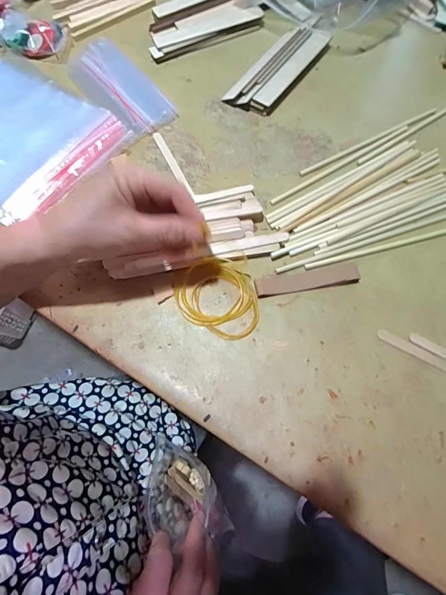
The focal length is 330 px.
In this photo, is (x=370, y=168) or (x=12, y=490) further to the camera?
(x=370, y=168)

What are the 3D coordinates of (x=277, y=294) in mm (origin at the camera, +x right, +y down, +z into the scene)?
(54, -3, 323)

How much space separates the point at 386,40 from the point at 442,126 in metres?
0.171

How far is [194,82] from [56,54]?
0.209 m

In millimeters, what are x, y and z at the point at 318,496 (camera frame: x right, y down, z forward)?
(75, 157, 257)

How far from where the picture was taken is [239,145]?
39.8cm

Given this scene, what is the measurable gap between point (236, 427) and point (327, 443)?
7.6 cm

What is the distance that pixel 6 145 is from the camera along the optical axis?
40.5cm

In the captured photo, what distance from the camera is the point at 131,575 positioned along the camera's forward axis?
0.984ft

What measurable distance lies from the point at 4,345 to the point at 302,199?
1144mm

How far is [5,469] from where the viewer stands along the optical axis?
0.253 meters

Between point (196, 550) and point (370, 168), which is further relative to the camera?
point (370, 168)

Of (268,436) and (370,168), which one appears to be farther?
(370,168)

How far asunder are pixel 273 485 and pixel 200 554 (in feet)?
2.461

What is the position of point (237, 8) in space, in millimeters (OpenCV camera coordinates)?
(22, -421, 474)

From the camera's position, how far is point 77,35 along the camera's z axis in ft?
1.587

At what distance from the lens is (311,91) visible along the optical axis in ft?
1.397

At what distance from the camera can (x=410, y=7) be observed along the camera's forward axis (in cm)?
46.9

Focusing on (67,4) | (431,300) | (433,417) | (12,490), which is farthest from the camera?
(67,4)

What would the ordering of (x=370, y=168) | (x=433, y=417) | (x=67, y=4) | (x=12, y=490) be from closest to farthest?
(x=12, y=490), (x=433, y=417), (x=370, y=168), (x=67, y=4)

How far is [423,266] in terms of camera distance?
33.1cm

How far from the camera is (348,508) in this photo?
0.251 metres

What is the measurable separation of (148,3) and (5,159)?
340 millimetres
